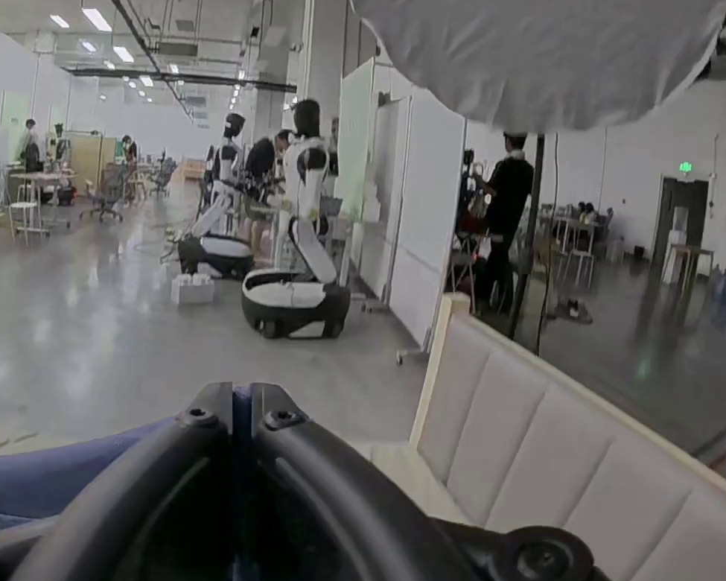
<question>Depth of the spot at column 78, row 157 from the viewer?
[A] 12.72 metres
[B] 8.00 metres
[C] 5.03 metres</question>
<answer>C</answer>
<question>Depth of the spot at column 377, row 278 from the viewer?
[A] 3.81 metres
[B] 6.13 metres
[C] 2.37 metres
[D] 9.85 metres</question>
<answer>A</answer>
<question>Depth of the spot at column 333, row 153 from the viewer?
[A] 4.32 metres
[B] 2.63 metres</question>
<answer>B</answer>
<question>Depth of the spot at column 45, row 326 from the viewer?
[A] 3.62 metres
[B] 2.16 metres</question>
<answer>B</answer>
<question>Depth of the spot at column 351, row 124 from the viewer?
[A] 1.80 metres
[B] 3.87 metres</question>
<answer>B</answer>
<question>Depth of the spot at column 30, row 243 from the viewer?
[A] 15.94 metres
[B] 3.61 metres
[C] 7.59 metres
[D] 1.72 metres</question>
<answer>B</answer>
<question>What is the depth value of the spot at column 39, row 401?
[A] 1.02 metres
[B] 1.51 metres</question>
<answer>B</answer>
